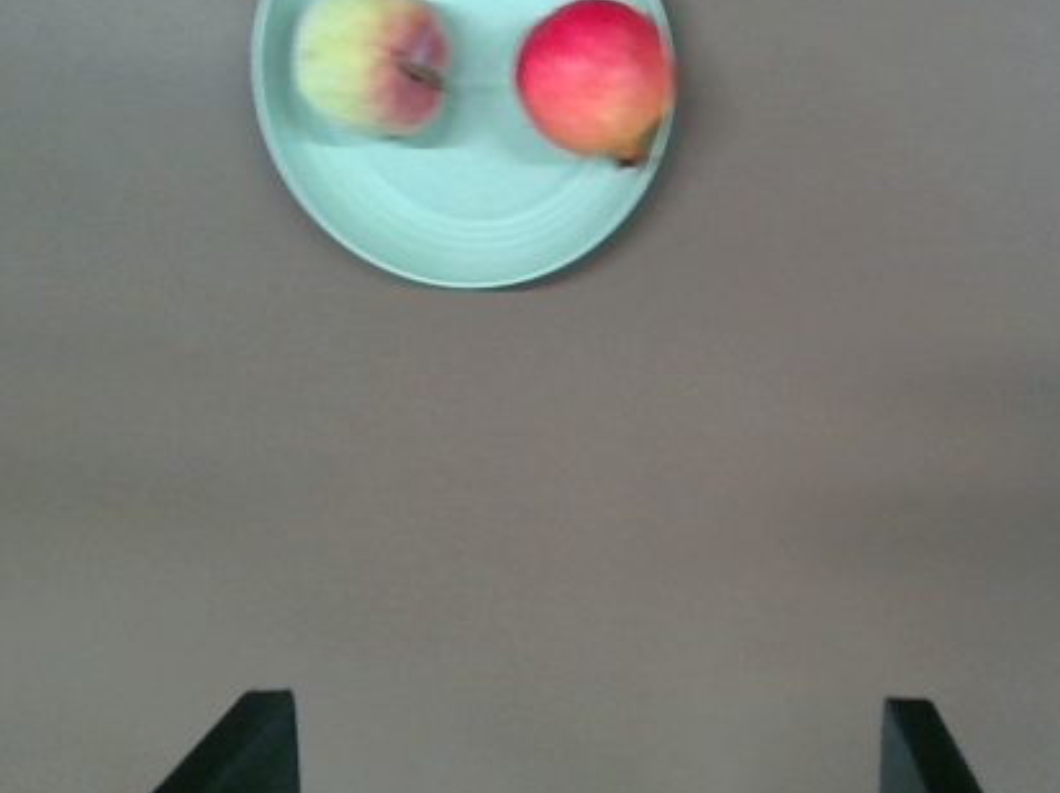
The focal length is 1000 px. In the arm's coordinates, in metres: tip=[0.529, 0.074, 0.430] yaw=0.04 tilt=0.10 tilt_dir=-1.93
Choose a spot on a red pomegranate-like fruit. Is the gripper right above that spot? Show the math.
Red pomegranate-like fruit: at (591, 65)
Spot straight below the gripper: (666, 305)
Offset right in the picture ≈ -0.033 m
Offset up in the picture ≈ 0.132 m
Picture right, in the arm's axes = (cos(yaw), sin(yaw)) = (cos(0.04), sin(0.04)) = (0.999, 0.040)
Picture up, in the arm's axes = (-sin(yaw), cos(yaw)) = (-0.040, 0.999)
Move = offset right × picture right + offset up × picture up = -0.033 × (0.999, 0.040) + 0.132 × (-0.040, 0.999) = (-0.038, 0.131) m
New position = tip + move = (0.529, 0.074) + (-0.038, 0.131) = (0.491, 0.205) m
Distance to move = √((-0.038)² + 0.131²) = 0.136 m
Lined up (within 0.02 m)? 0.136 ≥ 0.02, so no
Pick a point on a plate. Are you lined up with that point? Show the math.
Plate: at (465, 201)
Spot straight below the gripper: (666, 305)
Offset right in the picture ≈ -0.116 m
Offset up in the picture ≈ 0.064 m
Picture right, in the arm's axes = (cos(yaw), sin(yaw)) = (cos(0.04), sin(0.04)) = (0.999, 0.040)
Picture up, in the arm's axes = (-sin(yaw), cos(yaw)) = (-0.040, 0.999)
Move = offset right × picture right + offset up × picture up = -0.116 × (0.999, 0.040) + 0.064 × (-0.040, 0.999) = (-0.118, 0.059) m
New position = tip + move = (0.529, 0.074) + (-0.118, 0.059) = (0.411, 0.133) m
Distance to move = √((-0.118)² + 0.059²) = 0.132 m
Lined up (within 0.02 m)? 0.132 ≥ 0.02, so no
